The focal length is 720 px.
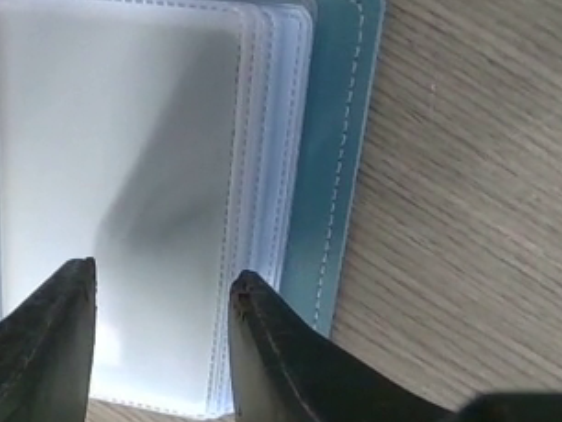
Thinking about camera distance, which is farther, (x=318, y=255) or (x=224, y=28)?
(x=318, y=255)

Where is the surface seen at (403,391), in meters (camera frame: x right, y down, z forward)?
(0.014, 0.021, 0.088)

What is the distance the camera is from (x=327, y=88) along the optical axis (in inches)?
5.81

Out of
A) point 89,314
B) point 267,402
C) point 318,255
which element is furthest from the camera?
point 318,255

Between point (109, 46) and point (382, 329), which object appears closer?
point (109, 46)

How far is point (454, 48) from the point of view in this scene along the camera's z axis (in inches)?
5.62

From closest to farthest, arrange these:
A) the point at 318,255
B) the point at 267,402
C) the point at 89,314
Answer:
the point at 267,402 → the point at 89,314 → the point at 318,255

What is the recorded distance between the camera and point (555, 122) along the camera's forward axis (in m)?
0.145

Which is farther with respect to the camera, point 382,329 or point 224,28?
point 382,329

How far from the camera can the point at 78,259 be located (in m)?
0.147

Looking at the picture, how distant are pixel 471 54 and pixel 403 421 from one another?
0.087 metres

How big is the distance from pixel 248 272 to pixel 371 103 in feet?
0.138

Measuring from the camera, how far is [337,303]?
0.545 ft

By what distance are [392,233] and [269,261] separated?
0.027 m

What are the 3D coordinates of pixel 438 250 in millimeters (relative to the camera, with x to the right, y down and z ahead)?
(32, 8, 158)

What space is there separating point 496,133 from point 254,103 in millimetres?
48

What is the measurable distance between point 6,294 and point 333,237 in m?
0.078

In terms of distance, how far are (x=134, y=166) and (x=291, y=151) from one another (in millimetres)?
32

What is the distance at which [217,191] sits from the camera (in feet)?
0.484

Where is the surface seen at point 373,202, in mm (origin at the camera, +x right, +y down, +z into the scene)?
(19, -2, 156)

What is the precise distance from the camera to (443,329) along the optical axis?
0.165 meters

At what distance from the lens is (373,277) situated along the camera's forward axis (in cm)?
16.3

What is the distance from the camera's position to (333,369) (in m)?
0.093
